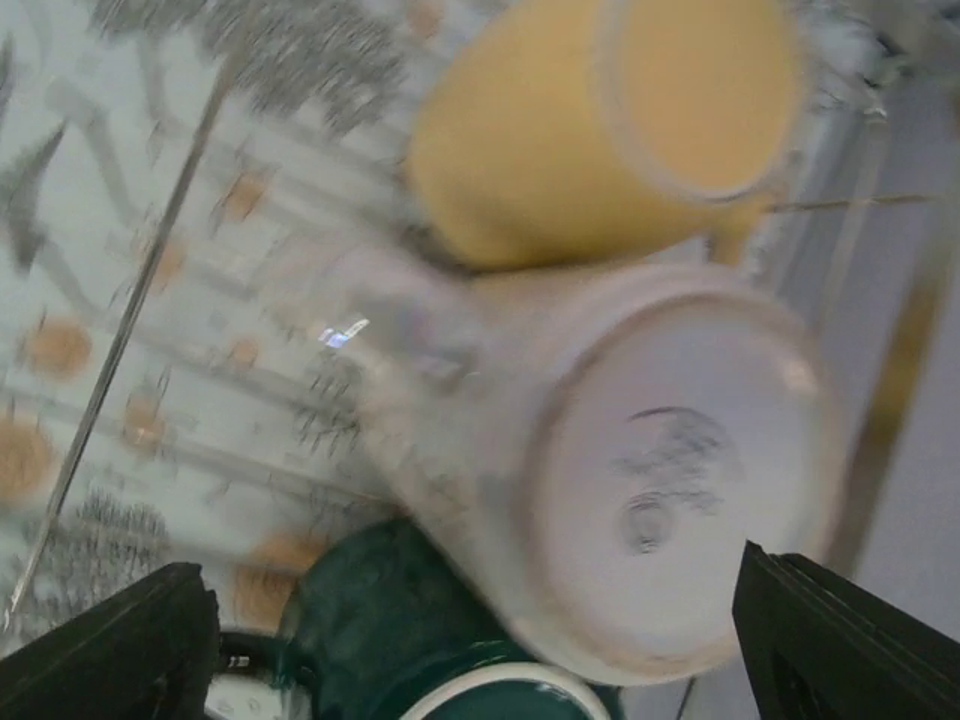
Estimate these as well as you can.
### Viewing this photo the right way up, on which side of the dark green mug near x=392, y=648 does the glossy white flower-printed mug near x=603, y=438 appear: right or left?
right

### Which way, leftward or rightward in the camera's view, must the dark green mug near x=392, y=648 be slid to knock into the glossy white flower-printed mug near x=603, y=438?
rightward

